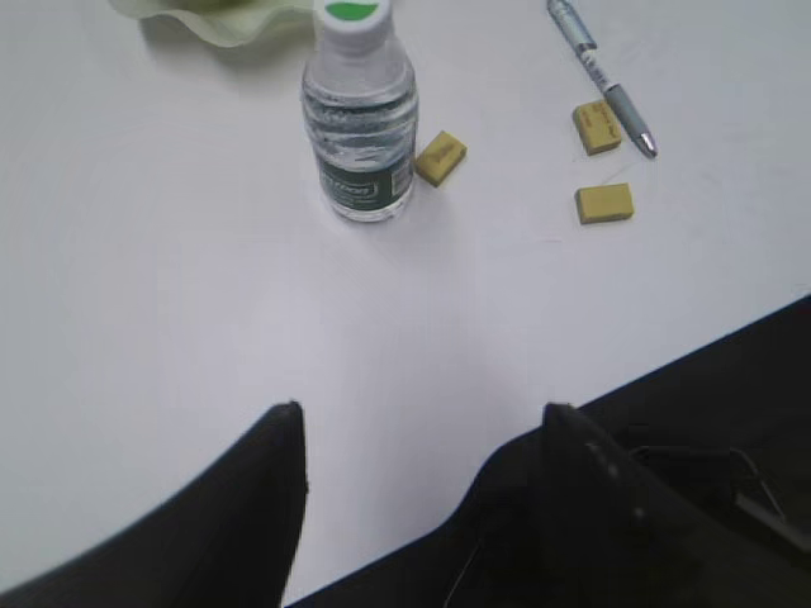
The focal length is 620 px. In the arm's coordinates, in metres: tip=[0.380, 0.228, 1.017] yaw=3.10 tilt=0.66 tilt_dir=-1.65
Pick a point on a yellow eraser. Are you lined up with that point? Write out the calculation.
Yellow eraser: at (446, 151)
Spot straight below the gripper: (401, 465)
Offset right in the image ≈ 0.027 m
Offset up in the image ≈ 0.193 m
Image right, in the arm's axes = (cos(yaw), sin(yaw)) = (cos(3.10), sin(3.10)) = (-0.999, 0.042)
Image up, in the arm's axes = (-sin(yaw), cos(yaw)) = (-0.042, -0.999)
Move = offset right · image right + offset up · image up = 0.027 · (-0.999, 0.042) + 0.193 · (-0.042, -0.999) = (-0.035, -0.192) m
New position = tip + move = (0.380, 0.228) + (-0.035, -0.192) = (0.345, 0.036) m
Distance to move = √((-0.035)² + (-0.192)²) = 0.195 m
Lined up (within 0.02 m)? 0.195 ≥ 0.02, so no
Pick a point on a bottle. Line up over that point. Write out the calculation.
Bottle: at (359, 88)
Spot straight below the gripper: (401, 465)
Offset right in the image ≈ -0.022 m
Offset up in the image ≈ 0.156 m
Image right, in the arm's axes = (cos(yaw), sin(yaw)) = (cos(3.10), sin(3.10)) = (-0.999, 0.042)
Image up, in the arm's axes = (-sin(yaw), cos(yaw)) = (-0.042, -0.999)
Move = offset right · image right + offset up · image up = -0.022 · (-0.999, 0.042) + 0.156 · (-0.042, -0.999) = (0.015, -0.157) m
New position = tip + move = (0.380, 0.228) + (0.015, -0.157) = (0.395, 0.071) m
Distance to move = √(0.015² + (-0.157)²) = 0.158 m
Lined up to begin with (within 0.02 m)? 0.158 ≥ 0.02, so no
